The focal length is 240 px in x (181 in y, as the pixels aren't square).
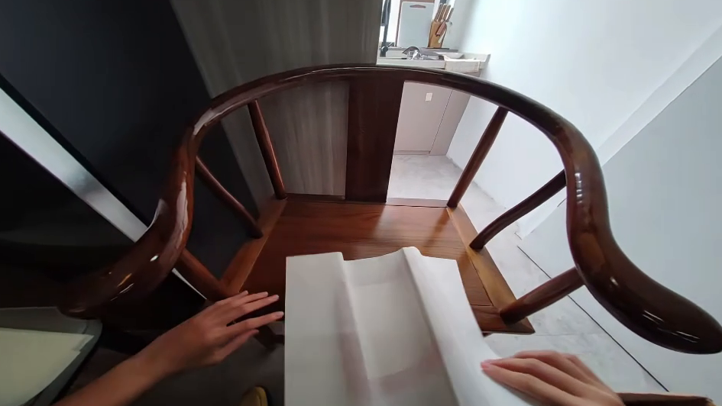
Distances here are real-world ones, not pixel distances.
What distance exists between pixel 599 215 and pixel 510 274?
3.592 feet

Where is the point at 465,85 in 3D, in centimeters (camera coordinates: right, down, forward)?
(20.9, -31.5, 52.6)

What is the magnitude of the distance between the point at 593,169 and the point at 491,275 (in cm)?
30.5

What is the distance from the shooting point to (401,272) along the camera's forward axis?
18.63 inches

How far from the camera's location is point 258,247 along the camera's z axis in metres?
0.536

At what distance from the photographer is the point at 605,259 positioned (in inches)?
10.81

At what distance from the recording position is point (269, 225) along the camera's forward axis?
1.989 ft

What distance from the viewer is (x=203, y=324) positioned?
300 millimetres

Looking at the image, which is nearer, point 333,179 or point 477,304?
point 477,304

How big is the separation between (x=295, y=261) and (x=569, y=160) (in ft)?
1.674

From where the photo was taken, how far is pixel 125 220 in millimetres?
346

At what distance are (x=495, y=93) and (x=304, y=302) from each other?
0.616 m

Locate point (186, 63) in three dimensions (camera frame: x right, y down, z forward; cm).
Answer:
(-33.6, -35.5, 47.4)

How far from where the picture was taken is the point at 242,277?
46.6 cm

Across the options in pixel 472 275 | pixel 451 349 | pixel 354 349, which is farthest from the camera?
pixel 472 275

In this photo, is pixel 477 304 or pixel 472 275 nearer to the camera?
pixel 477 304

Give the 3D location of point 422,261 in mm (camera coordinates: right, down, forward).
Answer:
(121, 158, 482)

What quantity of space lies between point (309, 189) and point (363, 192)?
0.220 meters

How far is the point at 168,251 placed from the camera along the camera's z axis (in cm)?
25.9

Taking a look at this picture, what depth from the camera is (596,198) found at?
1.100ft

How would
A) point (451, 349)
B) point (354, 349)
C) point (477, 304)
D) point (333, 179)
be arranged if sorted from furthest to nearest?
1. point (333, 179)
2. point (477, 304)
3. point (354, 349)
4. point (451, 349)

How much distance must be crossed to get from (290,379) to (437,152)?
232.2 centimetres
